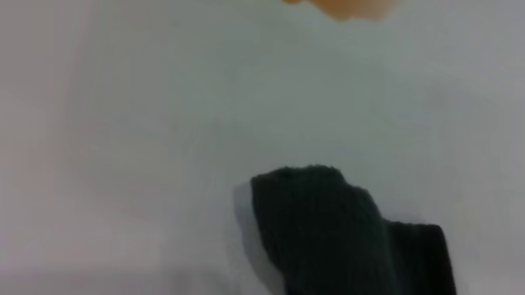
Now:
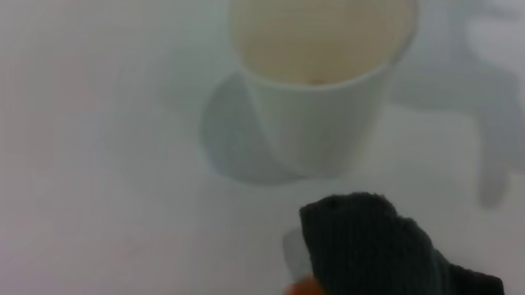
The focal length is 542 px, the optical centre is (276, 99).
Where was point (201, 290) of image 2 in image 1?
out of view
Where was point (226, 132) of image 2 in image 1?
out of view
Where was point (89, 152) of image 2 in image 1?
out of view
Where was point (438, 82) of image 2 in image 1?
out of view
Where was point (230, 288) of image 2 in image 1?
out of view
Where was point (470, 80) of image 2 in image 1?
out of view
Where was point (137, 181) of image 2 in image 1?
out of view
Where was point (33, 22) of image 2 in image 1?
out of view
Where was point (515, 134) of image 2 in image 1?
out of view
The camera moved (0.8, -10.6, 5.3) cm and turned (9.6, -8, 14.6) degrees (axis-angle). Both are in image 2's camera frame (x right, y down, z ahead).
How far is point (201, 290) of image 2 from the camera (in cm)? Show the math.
Same point in image 1: out of view, so can't triangulate
Depth by eye ~ 22.5 cm
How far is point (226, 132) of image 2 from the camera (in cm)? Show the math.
Same point in image 1: out of view, so can't triangulate
Depth by eye ~ 26.8 cm
